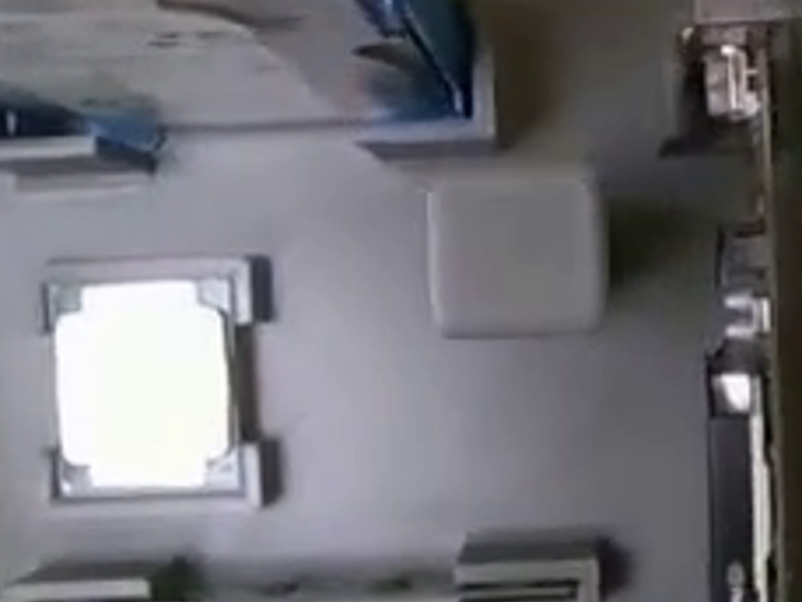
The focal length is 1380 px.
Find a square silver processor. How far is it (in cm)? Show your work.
Position in the image: (155, 407)
Edges: (151, 278), (159, 494)
Apparent size = √((159 − 151)² + (494 − 278)²) = 216 px
True size ≈ 5.4 cm
Depth = focal length × true size / apparent size = 1380 × 5.4 / 216 = 34.5 cm
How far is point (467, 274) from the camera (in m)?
0.220
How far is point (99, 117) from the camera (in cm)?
32.7
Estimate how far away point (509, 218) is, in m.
0.219
